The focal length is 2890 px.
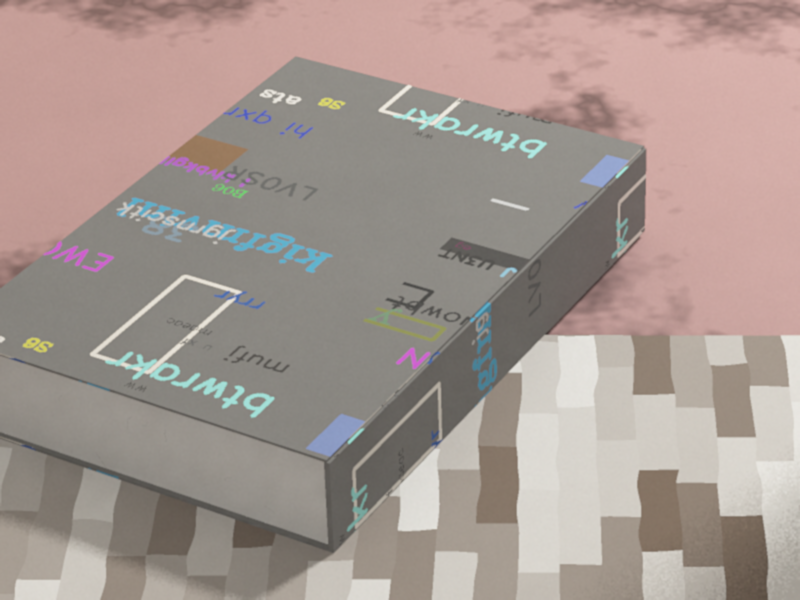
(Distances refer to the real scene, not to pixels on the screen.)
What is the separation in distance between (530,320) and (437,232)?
0.145 feet

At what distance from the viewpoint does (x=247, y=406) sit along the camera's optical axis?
91.0 cm

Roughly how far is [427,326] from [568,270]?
0.268 feet

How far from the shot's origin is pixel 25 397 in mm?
947

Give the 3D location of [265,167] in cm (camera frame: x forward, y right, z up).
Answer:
(103.5, -4.8, 4.7)

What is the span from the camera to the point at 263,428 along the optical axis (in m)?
0.900

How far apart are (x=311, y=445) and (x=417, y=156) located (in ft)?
0.589

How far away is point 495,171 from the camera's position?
1.029m

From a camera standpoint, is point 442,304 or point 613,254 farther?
point 613,254

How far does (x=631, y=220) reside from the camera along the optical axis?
3.432ft

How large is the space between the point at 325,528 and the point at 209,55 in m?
0.338

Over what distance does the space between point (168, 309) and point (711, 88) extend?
0.963 ft

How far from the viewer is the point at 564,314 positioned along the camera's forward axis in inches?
40.10

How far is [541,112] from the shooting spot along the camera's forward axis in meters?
1.141

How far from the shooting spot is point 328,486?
0.890 metres

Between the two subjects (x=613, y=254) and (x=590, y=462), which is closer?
(x=590, y=462)

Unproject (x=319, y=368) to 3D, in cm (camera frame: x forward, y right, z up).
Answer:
(92.7, -2.6, -2.2)

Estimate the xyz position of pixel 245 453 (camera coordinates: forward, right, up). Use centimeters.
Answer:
(90.5, -4.8, -4.8)

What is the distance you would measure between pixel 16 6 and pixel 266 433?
15.46 inches

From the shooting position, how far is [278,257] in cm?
98.4
